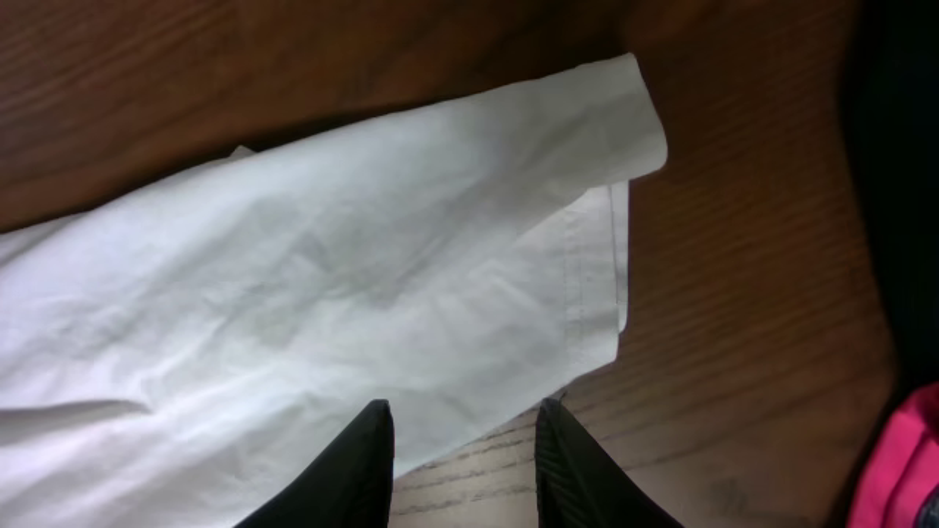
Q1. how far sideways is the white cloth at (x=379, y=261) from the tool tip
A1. Should be 3.8 centimetres to the left.

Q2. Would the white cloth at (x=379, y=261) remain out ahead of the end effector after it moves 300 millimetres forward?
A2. nope

